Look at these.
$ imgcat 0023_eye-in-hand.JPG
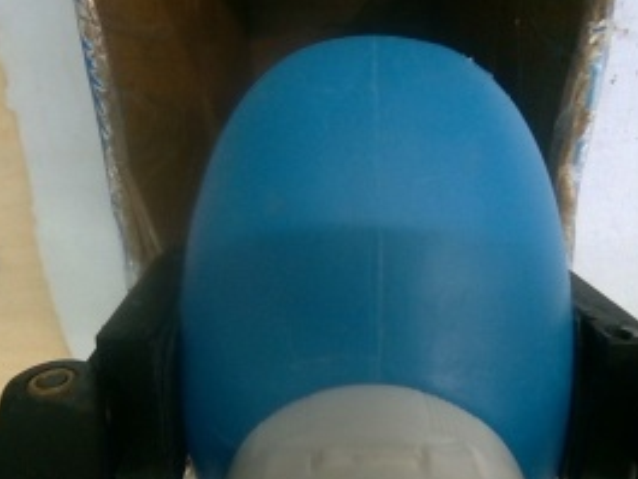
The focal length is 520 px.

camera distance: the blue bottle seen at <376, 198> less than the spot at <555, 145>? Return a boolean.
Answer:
True
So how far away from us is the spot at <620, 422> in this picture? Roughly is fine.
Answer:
About 0.08m.
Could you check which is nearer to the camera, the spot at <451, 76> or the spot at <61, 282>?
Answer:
The spot at <451, 76>.
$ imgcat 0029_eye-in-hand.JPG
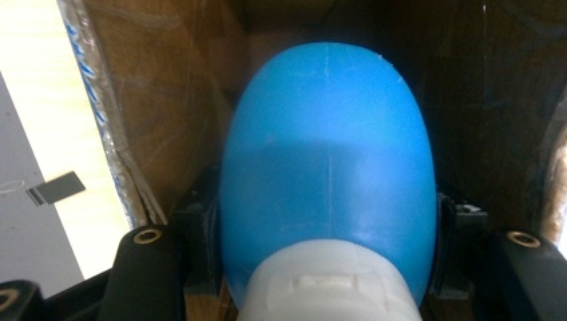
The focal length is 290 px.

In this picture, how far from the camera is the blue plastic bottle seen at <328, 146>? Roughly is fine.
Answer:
About 0.07m.
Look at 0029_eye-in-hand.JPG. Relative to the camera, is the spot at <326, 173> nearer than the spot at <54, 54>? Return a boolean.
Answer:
True
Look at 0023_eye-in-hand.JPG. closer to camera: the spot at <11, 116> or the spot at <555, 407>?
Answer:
The spot at <555, 407>.
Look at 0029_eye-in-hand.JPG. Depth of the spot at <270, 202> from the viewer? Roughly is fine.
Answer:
About 0.07m.
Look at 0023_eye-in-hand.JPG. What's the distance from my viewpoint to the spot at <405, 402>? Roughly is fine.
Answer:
About 0.06m.
